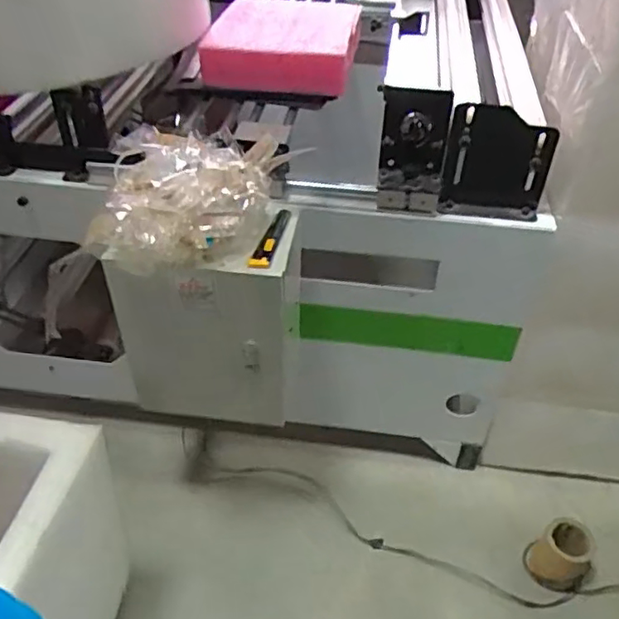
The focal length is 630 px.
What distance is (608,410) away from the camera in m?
1.40

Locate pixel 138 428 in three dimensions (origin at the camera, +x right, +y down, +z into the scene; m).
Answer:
(-0.439, 0.307, 1.623)

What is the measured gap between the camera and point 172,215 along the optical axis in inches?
37.08

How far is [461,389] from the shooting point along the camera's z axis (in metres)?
1.40

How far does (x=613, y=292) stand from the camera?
1.20 meters

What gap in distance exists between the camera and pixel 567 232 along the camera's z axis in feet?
3.71

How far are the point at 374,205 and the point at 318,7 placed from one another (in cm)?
65.1

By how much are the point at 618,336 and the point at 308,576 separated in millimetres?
840

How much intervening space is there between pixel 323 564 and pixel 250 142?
933 mm

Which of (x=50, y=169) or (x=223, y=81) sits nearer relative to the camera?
(x=50, y=169)

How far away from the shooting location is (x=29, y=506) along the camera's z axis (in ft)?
2.93

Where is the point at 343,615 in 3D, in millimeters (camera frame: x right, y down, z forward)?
(73, 656, 1350)

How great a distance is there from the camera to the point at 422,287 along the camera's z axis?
1237 millimetres

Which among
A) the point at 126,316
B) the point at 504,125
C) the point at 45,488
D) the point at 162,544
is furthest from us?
the point at 162,544

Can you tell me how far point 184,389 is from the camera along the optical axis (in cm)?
121.6

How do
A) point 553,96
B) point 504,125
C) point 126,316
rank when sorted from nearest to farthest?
point 504,125
point 126,316
point 553,96

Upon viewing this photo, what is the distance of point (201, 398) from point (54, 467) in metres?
0.33

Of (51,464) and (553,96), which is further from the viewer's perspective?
(553,96)

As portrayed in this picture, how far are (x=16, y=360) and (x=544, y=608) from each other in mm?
1344

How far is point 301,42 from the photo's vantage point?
50.70 inches

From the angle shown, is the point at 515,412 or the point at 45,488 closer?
the point at 45,488

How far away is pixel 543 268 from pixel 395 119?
39.6cm

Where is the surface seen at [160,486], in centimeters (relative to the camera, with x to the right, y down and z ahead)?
(-35.4, 41.8, 149.7)
